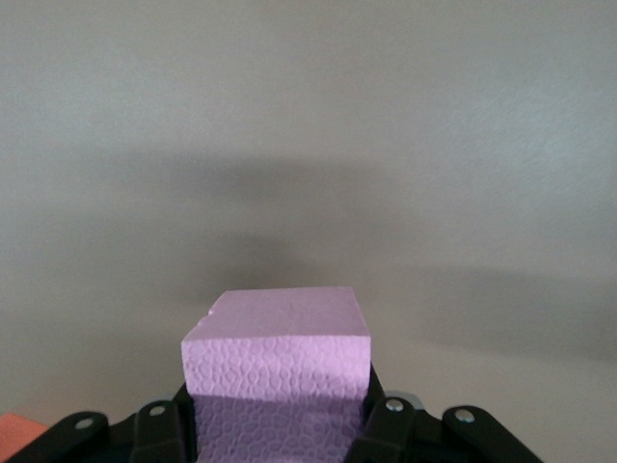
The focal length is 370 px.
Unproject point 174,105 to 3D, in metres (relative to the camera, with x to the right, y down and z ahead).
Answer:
(-0.116, -0.108, 0.316)

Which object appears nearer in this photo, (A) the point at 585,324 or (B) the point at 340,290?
(B) the point at 340,290

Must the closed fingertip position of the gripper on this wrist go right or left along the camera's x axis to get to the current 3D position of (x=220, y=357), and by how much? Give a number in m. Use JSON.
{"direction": "left", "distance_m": 0.018}

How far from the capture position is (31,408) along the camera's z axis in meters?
0.42

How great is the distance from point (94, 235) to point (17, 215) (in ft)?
0.29

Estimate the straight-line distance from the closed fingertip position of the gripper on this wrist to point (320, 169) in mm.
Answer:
178

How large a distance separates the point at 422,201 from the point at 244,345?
0.697 ft

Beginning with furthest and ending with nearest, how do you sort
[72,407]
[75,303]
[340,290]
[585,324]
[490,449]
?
[72,407] → [75,303] → [585,324] → [340,290] → [490,449]

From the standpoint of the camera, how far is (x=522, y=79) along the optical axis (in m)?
0.26

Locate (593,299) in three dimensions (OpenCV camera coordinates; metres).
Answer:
(0.214, 0.050, 0.279)

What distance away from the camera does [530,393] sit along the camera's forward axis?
0.30 meters

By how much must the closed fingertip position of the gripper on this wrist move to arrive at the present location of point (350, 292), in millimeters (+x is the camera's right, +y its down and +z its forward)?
(29, -33, 4)

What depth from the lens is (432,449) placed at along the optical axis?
102 millimetres

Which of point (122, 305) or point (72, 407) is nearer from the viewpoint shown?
point (122, 305)

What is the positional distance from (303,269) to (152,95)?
0.20 metres

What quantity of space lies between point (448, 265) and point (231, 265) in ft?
0.60

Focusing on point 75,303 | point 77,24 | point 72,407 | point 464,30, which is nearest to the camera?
point 464,30

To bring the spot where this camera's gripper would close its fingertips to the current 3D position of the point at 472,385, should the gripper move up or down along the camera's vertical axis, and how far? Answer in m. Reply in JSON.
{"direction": "down", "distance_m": 0.068}

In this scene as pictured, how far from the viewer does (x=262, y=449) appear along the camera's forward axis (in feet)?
0.39

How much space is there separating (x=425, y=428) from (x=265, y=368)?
51 mm

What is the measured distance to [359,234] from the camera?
0.30 metres

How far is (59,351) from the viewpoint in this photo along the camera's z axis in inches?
15.48

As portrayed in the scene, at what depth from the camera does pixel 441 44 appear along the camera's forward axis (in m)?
0.27

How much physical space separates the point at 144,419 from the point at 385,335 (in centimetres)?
24.0

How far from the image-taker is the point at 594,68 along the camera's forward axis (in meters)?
0.25

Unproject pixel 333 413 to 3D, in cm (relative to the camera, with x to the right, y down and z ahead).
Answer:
(0.7, 5.8, 11.9)

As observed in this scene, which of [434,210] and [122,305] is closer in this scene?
[434,210]
